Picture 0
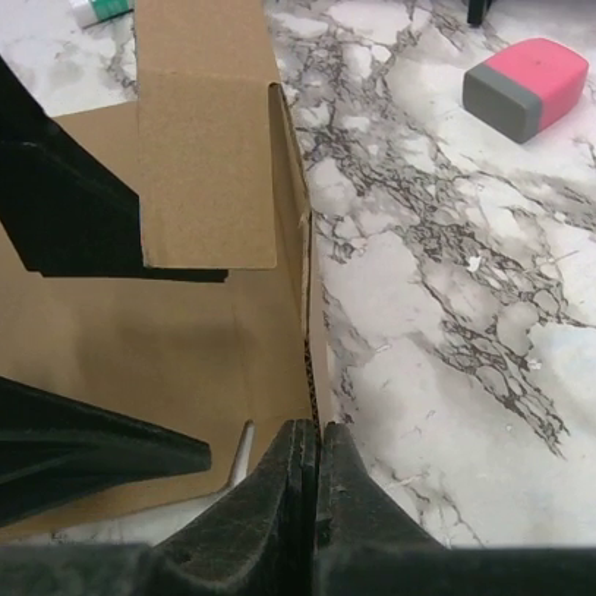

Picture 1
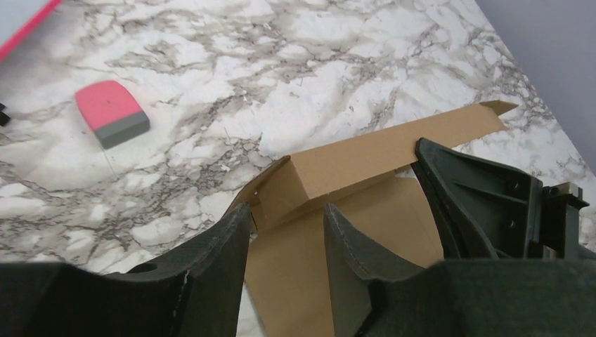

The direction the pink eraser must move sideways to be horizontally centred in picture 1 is right.
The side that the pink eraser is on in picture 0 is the right.
